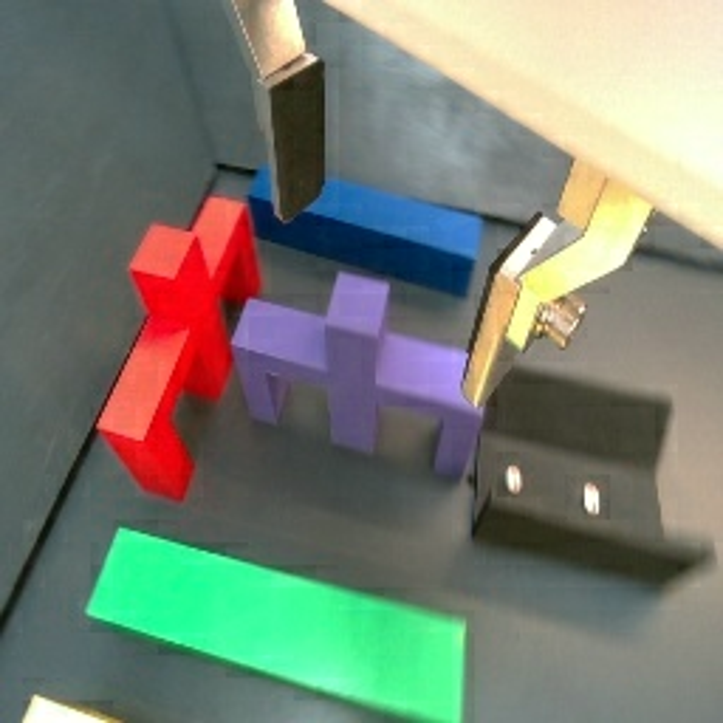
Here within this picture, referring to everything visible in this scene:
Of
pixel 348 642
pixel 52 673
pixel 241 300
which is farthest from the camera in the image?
pixel 241 300

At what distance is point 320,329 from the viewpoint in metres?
0.278

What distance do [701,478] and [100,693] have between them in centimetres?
39.7

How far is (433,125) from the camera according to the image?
40.5 centimetres

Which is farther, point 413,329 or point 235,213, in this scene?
point 413,329

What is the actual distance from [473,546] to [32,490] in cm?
28.5

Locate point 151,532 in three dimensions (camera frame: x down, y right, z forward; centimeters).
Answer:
(8.3, -13.3, 29.0)

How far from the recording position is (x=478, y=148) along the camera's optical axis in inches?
15.81

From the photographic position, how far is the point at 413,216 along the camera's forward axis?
0.367 meters

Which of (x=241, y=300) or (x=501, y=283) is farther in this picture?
(x=241, y=300)

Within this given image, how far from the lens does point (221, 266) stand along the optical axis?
31.0cm

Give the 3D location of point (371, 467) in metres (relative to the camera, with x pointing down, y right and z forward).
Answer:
(0.054, 0.013, 0.310)

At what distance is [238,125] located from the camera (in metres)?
0.440

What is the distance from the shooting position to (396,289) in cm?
38.2

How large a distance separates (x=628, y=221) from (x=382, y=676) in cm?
19.5

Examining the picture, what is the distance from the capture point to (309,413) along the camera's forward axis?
329mm

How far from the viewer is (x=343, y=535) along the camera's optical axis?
28.9cm

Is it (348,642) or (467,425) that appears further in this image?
(467,425)

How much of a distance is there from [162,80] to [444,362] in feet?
1.121

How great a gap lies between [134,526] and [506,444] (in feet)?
0.843

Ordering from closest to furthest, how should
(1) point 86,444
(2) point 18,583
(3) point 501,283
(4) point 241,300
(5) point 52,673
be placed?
(3) point 501,283
(5) point 52,673
(2) point 18,583
(1) point 86,444
(4) point 241,300

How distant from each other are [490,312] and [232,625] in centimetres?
18.8

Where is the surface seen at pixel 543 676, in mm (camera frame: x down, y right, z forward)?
(134, 109, 252)
